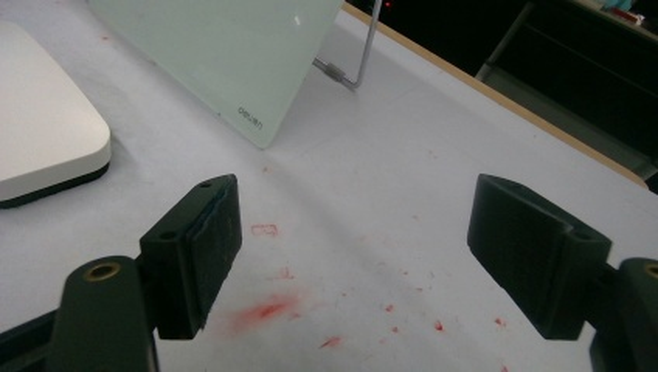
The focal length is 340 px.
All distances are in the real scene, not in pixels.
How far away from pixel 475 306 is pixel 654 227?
252 mm

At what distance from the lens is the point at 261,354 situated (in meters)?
0.137

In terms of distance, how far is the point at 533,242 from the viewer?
7.7 cm

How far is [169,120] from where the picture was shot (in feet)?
0.703

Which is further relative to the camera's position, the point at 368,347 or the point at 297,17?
the point at 297,17

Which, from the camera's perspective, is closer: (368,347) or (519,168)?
(368,347)

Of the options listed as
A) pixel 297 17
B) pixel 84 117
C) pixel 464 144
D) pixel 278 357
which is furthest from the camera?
pixel 464 144

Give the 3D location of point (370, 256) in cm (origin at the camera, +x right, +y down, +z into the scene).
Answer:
(2.4, 3.9, 18.9)

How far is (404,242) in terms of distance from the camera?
0.205 metres

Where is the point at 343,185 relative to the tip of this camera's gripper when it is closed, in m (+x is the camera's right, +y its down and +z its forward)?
(0.002, -0.009, 0.110)

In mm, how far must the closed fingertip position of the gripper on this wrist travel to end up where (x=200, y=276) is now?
55

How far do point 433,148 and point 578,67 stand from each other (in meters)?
1.422

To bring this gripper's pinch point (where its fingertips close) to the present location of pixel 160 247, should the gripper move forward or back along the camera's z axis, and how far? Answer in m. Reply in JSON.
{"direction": "back", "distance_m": 0.046}

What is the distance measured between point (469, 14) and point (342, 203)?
1535 millimetres

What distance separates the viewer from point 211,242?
0.258 ft

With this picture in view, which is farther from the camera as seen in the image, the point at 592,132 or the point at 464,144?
the point at 592,132

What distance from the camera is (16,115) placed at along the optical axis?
0.160m

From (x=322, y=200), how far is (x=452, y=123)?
0.189 meters

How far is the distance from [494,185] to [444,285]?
119mm

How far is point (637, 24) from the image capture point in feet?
3.238

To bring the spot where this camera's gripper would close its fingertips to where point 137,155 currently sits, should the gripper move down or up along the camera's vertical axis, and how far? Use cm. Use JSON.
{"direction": "up", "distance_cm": 2.6}

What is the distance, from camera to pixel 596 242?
0.221 ft

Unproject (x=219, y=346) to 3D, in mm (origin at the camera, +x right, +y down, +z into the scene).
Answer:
(-43, 64, 135)

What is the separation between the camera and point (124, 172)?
0.582 feet

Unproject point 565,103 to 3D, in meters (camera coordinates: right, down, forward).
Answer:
(0.995, -0.352, 1.396)

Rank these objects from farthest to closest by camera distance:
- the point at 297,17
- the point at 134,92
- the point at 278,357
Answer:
1. the point at 134,92
2. the point at 297,17
3. the point at 278,357

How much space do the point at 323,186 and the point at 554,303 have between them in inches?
6.10
